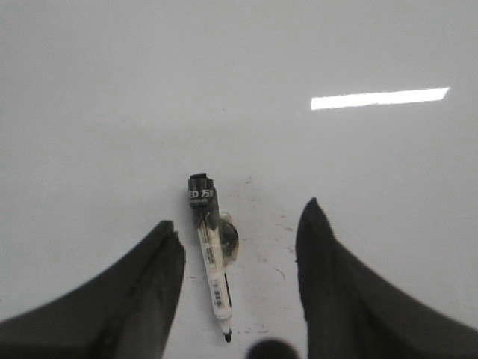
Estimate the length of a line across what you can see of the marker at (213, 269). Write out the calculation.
Actual size ≈ 13.2 cm
Edge pixels: (199, 173), (224, 336)
Size in pixels = √((224 − 199)² + (336 − 173)²) = 165 px
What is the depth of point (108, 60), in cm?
29.2
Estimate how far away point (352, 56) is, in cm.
27.4
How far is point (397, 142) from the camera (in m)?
0.277
